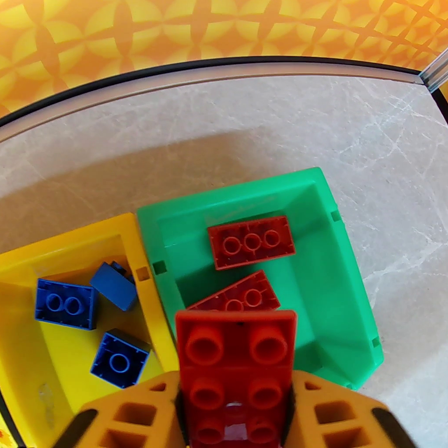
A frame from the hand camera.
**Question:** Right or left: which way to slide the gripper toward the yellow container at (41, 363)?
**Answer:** left

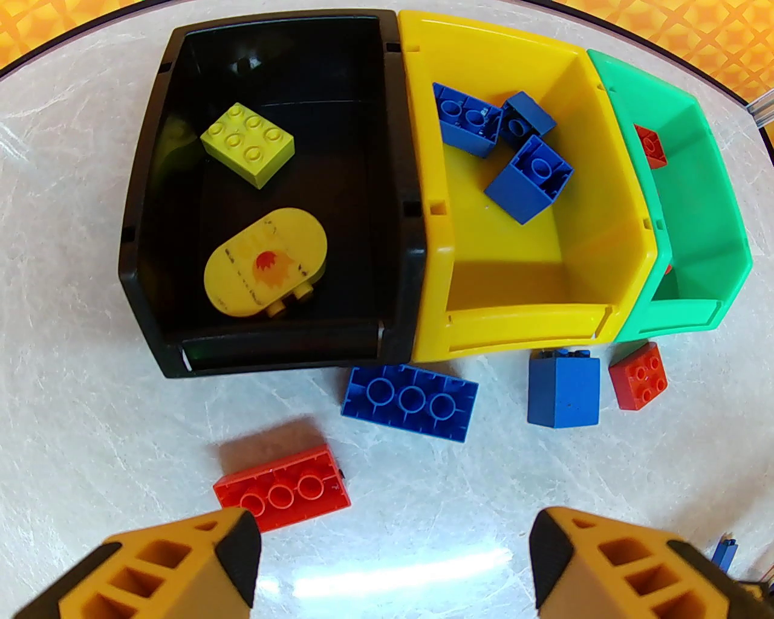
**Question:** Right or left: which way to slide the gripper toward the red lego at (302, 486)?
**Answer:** left

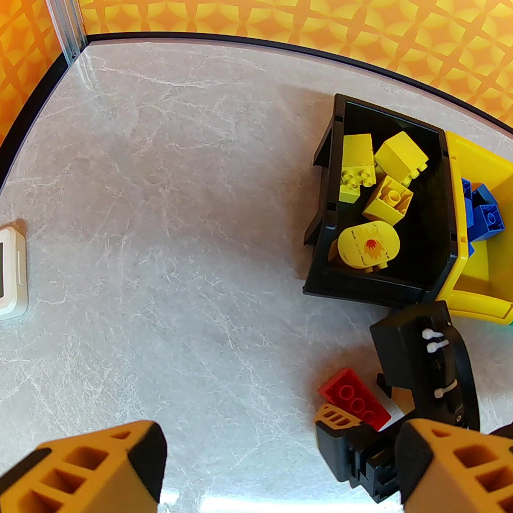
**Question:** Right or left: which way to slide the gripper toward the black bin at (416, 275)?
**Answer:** right

